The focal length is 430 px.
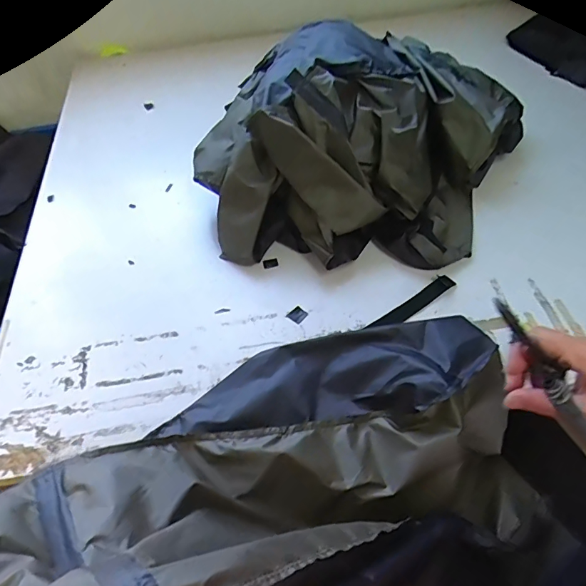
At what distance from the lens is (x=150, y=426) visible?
0.467 meters

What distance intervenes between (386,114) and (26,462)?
0.563 m

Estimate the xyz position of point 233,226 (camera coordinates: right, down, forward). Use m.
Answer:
(-0.076, -0.086, 0.558)

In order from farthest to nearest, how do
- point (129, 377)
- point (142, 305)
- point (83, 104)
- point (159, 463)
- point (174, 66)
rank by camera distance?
point (174, 66), point (83, 104), point (142, 305), point (129, 377), point (159, 463)

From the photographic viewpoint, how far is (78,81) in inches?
33.95

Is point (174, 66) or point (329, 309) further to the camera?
point (174, 66)

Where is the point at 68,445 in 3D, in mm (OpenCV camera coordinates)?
(-238, 161, 460)

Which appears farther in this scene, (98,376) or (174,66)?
(174,66)

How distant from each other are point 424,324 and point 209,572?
0.345 m

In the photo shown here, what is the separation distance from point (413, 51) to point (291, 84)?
240 mm

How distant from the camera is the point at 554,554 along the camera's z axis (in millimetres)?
429

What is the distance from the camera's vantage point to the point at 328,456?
428 millimetres

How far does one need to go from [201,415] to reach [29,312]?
28.8cm

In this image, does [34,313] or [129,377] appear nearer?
[129,377]

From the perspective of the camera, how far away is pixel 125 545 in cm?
30.1

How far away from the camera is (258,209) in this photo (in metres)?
0.553

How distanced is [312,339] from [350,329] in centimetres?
5.3

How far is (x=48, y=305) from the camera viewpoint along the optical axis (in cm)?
56.4

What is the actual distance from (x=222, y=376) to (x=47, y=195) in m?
0.432

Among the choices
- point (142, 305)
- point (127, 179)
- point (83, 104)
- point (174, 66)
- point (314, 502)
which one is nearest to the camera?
point (314, 502)

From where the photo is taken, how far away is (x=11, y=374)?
50.9cm

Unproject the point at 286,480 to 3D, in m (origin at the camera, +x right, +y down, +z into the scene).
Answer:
(-0.006, 0.179, 0.416)

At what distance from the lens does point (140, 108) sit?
805 millimetres
